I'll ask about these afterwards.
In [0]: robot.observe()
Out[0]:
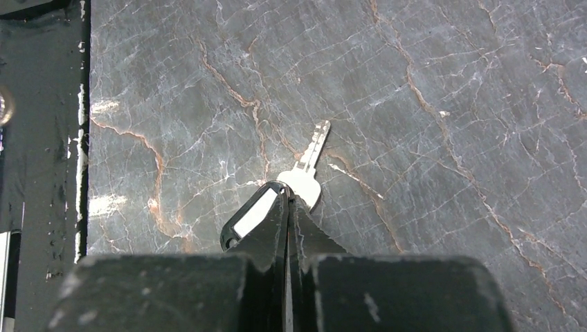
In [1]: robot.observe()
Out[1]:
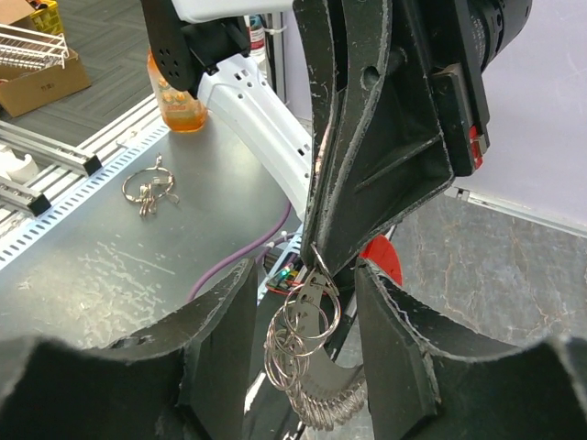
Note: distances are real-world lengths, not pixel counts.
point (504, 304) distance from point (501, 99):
30 centimetres
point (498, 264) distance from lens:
54 centimetres
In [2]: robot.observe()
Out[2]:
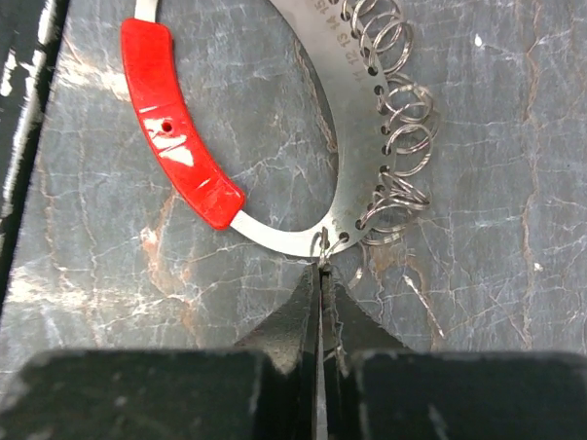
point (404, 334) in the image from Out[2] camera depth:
18 centimetres
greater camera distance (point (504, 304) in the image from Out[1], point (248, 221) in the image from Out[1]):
point (248, 221) in the image from Out[1]
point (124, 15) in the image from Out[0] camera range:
21 centimetres
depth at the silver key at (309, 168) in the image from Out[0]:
16 centimetres
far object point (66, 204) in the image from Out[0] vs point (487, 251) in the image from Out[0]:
point (66, 204) in the image from Out[0]
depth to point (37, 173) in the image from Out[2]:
16 centimetres
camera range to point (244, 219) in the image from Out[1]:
61 centimetres
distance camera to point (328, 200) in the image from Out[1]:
16 centimetres
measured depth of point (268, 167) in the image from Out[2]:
17 centimetres
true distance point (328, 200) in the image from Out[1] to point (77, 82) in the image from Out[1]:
270 centimetres
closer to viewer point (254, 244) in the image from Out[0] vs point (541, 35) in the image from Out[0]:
point (254, 244) in the image from Out[0]
